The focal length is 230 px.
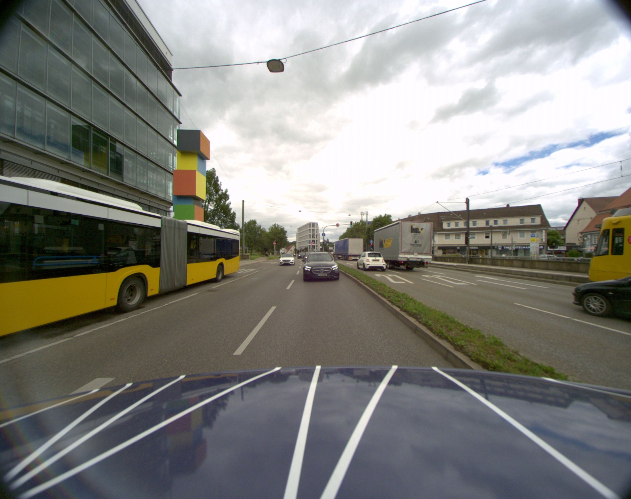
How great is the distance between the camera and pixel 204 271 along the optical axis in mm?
10476

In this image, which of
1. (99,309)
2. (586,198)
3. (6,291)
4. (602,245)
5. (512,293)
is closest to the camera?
(6,291)

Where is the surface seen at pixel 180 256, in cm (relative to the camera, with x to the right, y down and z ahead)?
(-503, 26, 853)

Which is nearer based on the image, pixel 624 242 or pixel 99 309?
pixel 99 309

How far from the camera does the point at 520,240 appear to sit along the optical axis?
4772 centimetres

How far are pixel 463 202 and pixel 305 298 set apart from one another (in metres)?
25.4

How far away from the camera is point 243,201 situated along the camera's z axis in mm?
41512

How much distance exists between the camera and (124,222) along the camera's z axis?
5978mm

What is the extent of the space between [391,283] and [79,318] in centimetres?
1078

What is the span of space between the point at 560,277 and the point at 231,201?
40.8 m

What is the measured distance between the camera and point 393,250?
1775 cm

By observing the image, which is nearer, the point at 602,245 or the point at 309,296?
the point at 309,296

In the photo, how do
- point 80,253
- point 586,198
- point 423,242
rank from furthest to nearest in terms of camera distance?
point 586,198 > point 423,242 > point 80,253

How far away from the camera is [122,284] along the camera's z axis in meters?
5.98

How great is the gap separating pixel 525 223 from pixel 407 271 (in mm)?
47855

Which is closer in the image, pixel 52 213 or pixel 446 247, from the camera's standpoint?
pixel 52 213

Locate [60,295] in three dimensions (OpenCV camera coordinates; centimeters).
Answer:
(-497, 90, 449)

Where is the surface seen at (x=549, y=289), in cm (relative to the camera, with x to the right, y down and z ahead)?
(1071, 183, 1011)

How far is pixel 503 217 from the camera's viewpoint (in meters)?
49.3

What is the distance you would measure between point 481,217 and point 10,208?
65054 millimetres

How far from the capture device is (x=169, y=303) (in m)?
7.76

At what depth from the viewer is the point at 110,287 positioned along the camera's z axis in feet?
18.3

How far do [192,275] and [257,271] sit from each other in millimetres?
10432
